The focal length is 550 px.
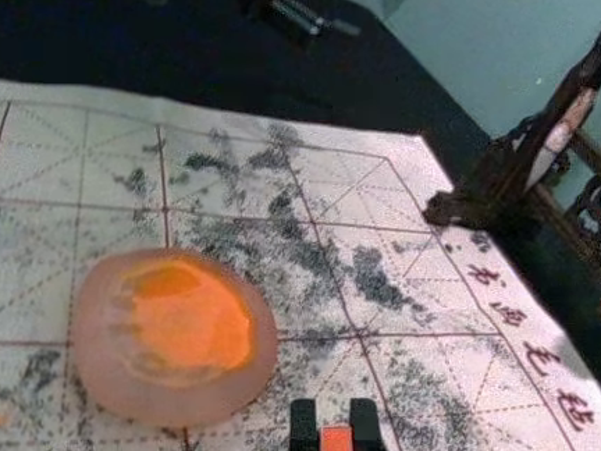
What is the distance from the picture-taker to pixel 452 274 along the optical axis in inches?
14.76

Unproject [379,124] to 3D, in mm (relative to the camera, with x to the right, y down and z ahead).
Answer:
(76, -97, 528)

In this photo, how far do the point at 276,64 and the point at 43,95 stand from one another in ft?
0.80

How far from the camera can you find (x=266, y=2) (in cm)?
35.0

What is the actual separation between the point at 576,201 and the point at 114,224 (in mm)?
286

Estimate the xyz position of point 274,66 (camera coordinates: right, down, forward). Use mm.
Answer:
(-26, -162, 562)

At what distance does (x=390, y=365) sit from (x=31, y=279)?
7.42 inches

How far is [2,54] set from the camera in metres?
0.42

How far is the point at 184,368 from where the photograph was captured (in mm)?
244

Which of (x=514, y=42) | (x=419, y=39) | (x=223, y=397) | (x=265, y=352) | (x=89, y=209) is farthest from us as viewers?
(x=419, y=39)

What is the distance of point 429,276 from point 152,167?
19.9 centimetres

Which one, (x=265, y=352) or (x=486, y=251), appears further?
(x=486, y=251)

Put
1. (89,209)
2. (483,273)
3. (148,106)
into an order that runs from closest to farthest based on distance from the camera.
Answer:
1. (89,209)
2. (483,273)
3. (148,106)

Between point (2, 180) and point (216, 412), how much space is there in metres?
0.19

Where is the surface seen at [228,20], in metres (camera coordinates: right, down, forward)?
(-0.081, -0.232, 0.626)

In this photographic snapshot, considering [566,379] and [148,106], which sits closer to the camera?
[566,379]

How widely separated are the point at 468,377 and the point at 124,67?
0.36 meters

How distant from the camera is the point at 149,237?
0.32 meters

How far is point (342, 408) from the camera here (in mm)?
263

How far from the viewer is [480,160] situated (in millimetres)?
392

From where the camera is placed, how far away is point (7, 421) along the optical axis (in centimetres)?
21.3

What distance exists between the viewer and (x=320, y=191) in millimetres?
406

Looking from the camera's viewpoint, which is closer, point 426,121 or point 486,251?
point 486,251
